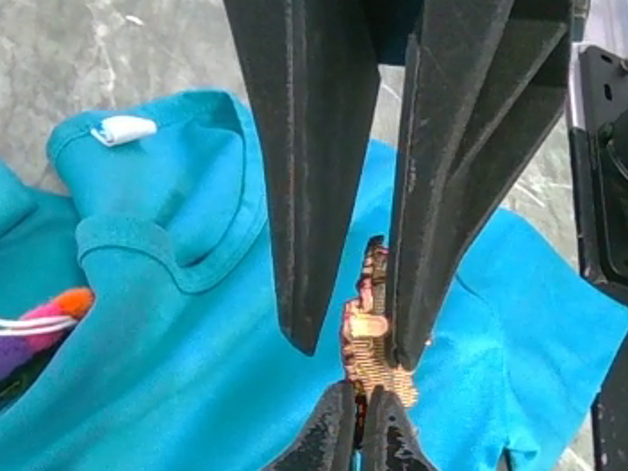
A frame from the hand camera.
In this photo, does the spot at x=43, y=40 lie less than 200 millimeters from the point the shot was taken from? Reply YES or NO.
NO
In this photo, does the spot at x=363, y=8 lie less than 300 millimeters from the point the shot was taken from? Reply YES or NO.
YES
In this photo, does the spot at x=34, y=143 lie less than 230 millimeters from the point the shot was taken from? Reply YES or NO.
NO
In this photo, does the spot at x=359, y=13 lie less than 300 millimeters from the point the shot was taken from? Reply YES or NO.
YES
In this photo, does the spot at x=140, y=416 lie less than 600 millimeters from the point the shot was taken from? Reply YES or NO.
YES
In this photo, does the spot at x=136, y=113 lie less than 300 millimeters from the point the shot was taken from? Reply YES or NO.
NO
